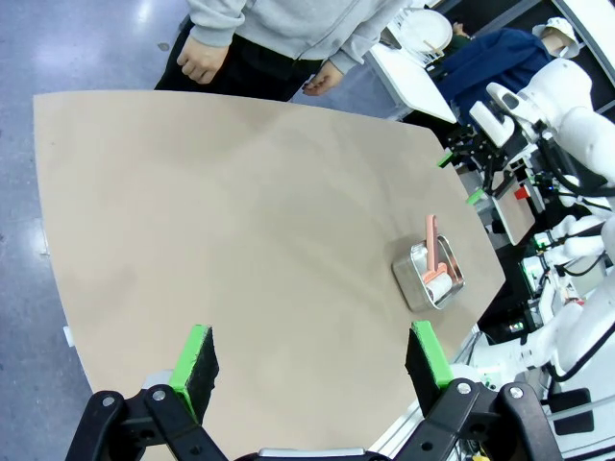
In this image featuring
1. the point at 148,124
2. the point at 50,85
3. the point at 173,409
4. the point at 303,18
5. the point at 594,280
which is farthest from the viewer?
the point at 594,280

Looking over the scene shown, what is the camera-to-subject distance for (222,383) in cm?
34.9

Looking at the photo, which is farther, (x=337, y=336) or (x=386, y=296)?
(x=386, y=296)

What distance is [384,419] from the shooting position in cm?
47.2

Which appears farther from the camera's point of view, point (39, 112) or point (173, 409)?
point (39, 112)

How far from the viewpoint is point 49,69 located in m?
1.111

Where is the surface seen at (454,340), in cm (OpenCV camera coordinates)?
(32.1, 22.6, 68.7)

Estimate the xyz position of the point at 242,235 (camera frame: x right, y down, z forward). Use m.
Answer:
(-0.083, 0.000, 0.451)

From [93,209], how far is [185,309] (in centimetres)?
15.1

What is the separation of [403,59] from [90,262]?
1555 millimetres

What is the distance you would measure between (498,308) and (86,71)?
8.505ft

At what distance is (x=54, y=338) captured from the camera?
0.848 m

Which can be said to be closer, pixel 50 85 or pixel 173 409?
pixel 173 409

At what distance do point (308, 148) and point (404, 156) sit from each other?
1.242 feet

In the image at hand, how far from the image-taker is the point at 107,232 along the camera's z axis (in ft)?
1.095

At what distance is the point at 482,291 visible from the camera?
89.2 centimetres

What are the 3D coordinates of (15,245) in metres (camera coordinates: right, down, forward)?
(-0.944, 0.030, 0.853)

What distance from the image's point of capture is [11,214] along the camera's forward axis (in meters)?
0.868

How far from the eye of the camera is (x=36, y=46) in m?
1.086

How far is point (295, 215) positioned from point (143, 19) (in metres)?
1.855

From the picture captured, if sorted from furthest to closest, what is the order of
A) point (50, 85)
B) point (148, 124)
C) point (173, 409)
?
point (50, 85), point (148, 124), point (173, 409)

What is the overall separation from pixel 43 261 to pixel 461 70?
2118mm

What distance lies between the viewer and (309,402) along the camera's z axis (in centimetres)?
40.7
